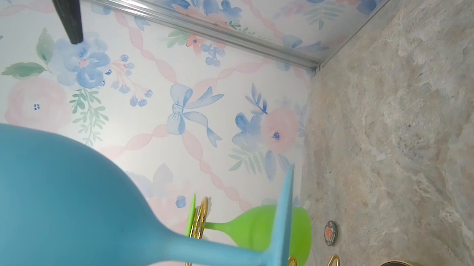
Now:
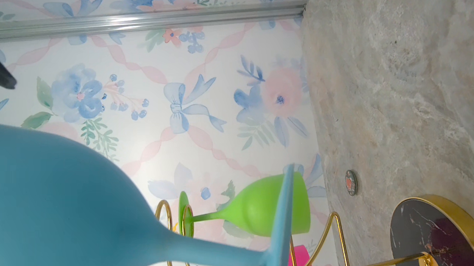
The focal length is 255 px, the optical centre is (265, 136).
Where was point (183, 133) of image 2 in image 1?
[177, 136]
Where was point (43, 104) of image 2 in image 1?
[39, 56]
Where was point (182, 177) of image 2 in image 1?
[162, 178]
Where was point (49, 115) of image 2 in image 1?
[42, 69]
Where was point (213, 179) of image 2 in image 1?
[193, 190]
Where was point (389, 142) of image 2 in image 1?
[381, 206]
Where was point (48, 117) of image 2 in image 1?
[40, 70]
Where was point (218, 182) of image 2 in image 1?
[196, 194]
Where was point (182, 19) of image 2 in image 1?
[209, 32]
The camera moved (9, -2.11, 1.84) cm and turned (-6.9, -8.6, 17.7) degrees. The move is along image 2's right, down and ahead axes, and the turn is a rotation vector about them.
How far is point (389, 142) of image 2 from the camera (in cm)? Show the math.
Match in image 1: (381, 206)
Lens distortion: small
Corrected for the turn = (381, 206) rotated by (6.9, 8.6, -17.7) degrees = (441, 132)
Disparity in x = 441 - 389 = 52 px
Pixels from centre = 441 - 265 = 176 px
Depth = (focal length * move right - pixels from centre * move ahead) / disparity = (255 * 9 - 176 * 1.84) / 52 = (2295 - 323.84) / 52 = 1971.16 / 52 = 37.9 cm
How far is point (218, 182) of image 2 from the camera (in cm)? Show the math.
Match in image 1: (196, 194)
Lens distortion: small
Corrected for the turn = (196, 194) rotated by (6.9, 8.6, -17.7) degrees = (251, 173)
Disparity in x = 251 - 218 = 33 px
Pixels from centre = 251 - 265 = -14 px
Depth = (focal length * move right - pixels from centre * move ahead) / disparity = (255 * 9 - (-14) * 1.84) / 33 = (2295 - (-25.76)) / 33 = 2320.76 / 33 = 70.3 cm
